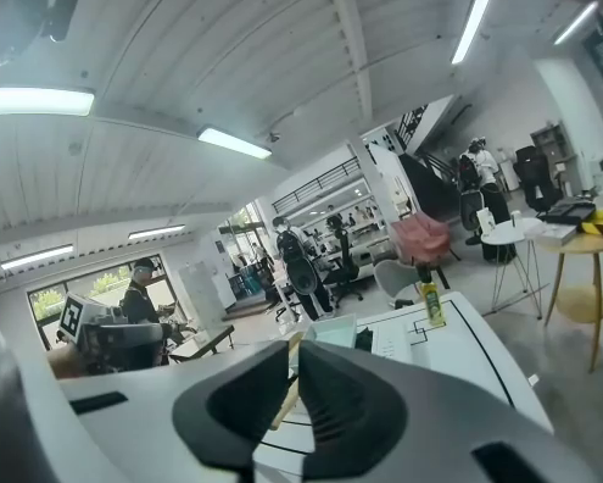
Q1. Is it the spot at <178, 186> or the spot at <292, 251> that's closer to the camera?
A1. The spot at <292, 251>, it seems.

Q2. I need to know which is nearer the camera, the spot at <244, 93> or the spot at <335, 293>.
A2. The spot at <244, 93>, I think.

Q3. Give me the depth of the spot at <325, 128>.
A3. Around 3.17 m.

Q4. Tell me if the spot at <296, 98> is beyond 3 m from the camera.
A4. No

Q5. what is distance between the spot at <296, 98> and the spot at <292, 251>
A5. That's roughly 2.03 m.

Q6. Along the viewing direction, how far away is the spot at <278, 144>?
A6. The spot at <278, 144> sits about 3.07 m away.

Q7. Compute the norm of the vector from the spot at <325, 128> to the spot at <178, 186>.
A7. About 2.83 m.

